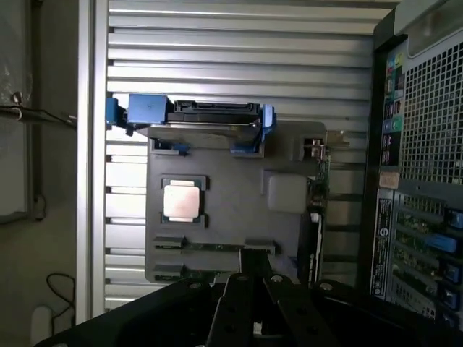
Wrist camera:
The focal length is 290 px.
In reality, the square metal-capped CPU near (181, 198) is 4.3 cm wide.
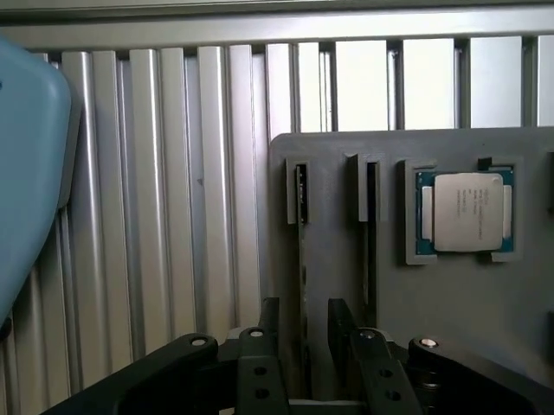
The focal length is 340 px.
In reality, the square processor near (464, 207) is 5.1 cm wide.
